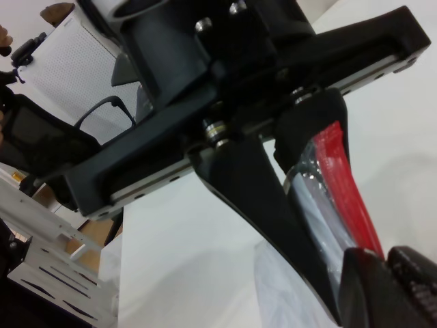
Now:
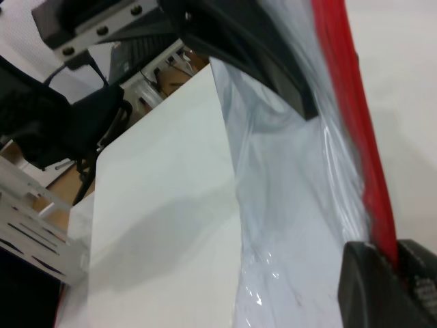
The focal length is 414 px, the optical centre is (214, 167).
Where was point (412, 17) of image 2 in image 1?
out of view
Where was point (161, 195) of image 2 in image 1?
[191, 238]
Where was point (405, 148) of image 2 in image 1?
out of view
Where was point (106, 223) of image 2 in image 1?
[134, 270]
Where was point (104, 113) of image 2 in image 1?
hidden
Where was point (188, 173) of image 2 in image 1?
[219, 214]
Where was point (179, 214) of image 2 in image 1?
[211, 260]
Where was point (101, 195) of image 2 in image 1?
[129, 239]
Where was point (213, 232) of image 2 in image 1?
[249, 280]
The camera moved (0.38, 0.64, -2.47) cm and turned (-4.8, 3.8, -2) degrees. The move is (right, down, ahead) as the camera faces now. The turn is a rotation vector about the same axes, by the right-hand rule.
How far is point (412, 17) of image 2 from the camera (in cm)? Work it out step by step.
In image 1: out of view, so can't triangulate
Depth ≈ 38.4 cm
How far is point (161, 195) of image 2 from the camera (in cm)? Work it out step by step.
In image 1: (191, 238)
Lens distortion: small
Corrected for the turn = (191, 238) rotated by (4.8, -3.8, 2) degrees = (162, 202)
Disparity in y = 202 - 195 = 7 px, too small to triangulate
Depth ≈ 48.1 cm
